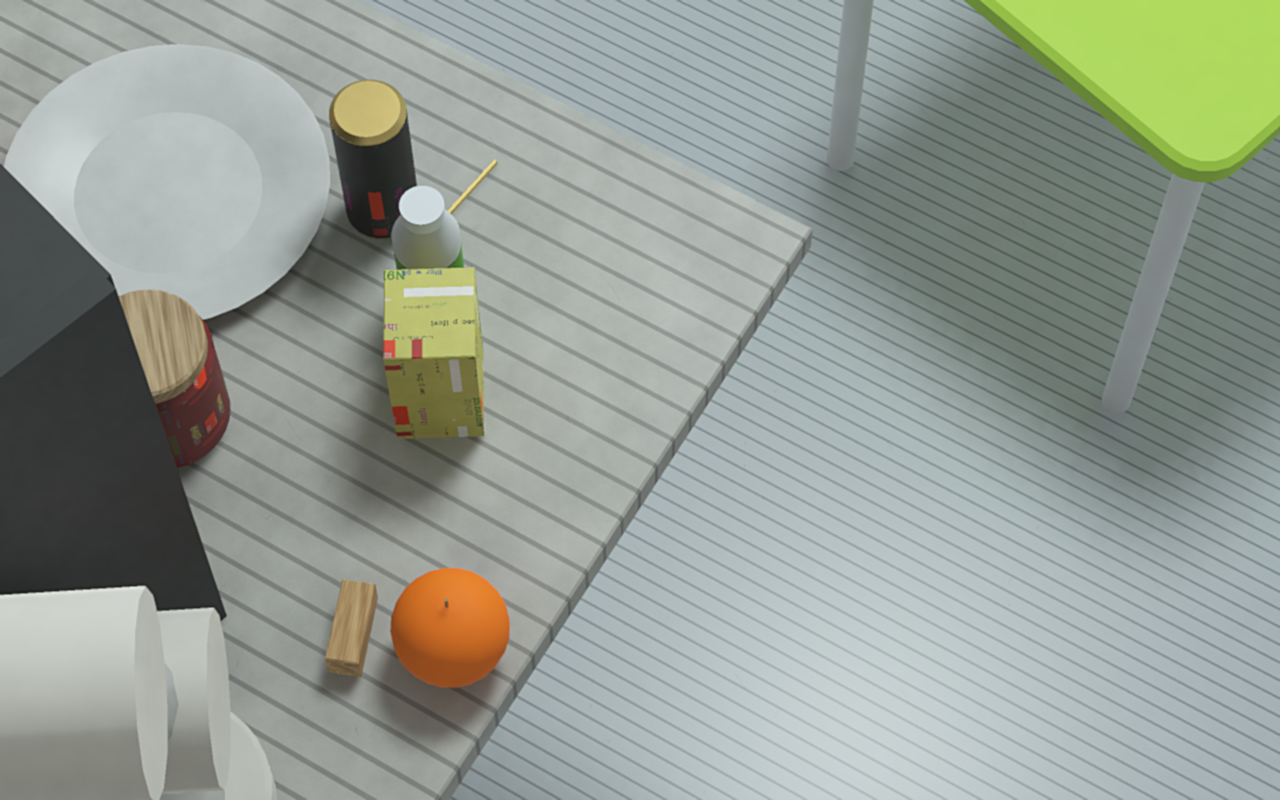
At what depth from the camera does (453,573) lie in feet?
6.054

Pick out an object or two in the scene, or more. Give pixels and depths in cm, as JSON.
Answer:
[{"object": "can", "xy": [372, 154], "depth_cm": 192.8}]

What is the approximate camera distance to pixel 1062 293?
2.819m

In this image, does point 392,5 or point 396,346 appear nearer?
point 396,346

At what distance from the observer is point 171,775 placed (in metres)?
1.632

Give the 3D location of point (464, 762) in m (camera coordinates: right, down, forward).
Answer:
(-0.115, 0.238, 1.859)

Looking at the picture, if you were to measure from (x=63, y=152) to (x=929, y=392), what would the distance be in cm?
101.4

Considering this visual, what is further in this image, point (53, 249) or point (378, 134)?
point (378, 134)

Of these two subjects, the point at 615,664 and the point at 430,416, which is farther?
the point at 615,664

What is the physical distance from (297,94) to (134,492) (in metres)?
0.482

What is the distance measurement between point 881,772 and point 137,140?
949 mm

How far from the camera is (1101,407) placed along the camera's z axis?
2761 millimetres

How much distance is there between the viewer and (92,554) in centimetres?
169.3

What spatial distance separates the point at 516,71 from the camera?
115.75 inches

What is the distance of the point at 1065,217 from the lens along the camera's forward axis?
112.56 inches

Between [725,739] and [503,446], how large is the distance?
2.384ft

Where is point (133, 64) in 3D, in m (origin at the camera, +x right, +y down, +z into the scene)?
(-0.373, -0.247, 2.084)

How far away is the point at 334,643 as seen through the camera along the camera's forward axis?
186.5 centimetres
